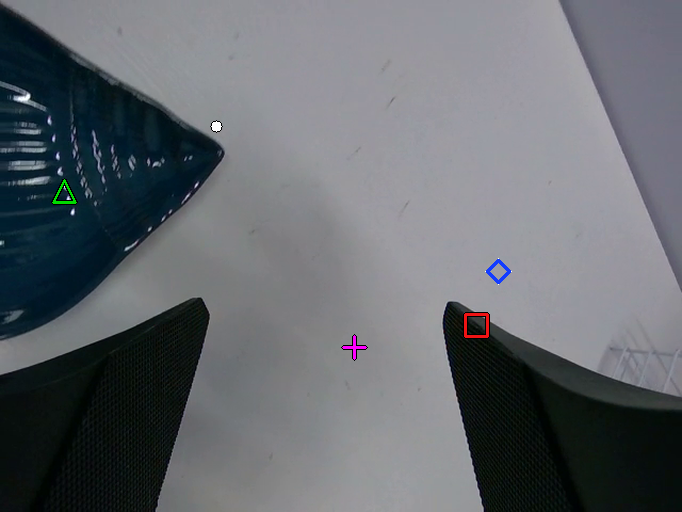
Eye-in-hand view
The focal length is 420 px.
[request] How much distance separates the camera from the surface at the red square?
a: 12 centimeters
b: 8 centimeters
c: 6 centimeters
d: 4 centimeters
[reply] a: 12 centimeters
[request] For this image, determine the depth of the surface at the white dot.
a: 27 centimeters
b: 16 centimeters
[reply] a: 27 centimeters
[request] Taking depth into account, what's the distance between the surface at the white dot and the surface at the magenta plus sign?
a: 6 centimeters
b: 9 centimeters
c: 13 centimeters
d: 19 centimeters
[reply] d: 19 centimeters
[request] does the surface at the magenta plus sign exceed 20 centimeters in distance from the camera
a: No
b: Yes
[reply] b: Yes
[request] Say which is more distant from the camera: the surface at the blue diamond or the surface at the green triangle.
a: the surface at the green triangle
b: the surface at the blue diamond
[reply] b: the surface at the blue diamond
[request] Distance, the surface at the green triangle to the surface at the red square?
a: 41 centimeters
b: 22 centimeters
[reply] b: 22 centimeters
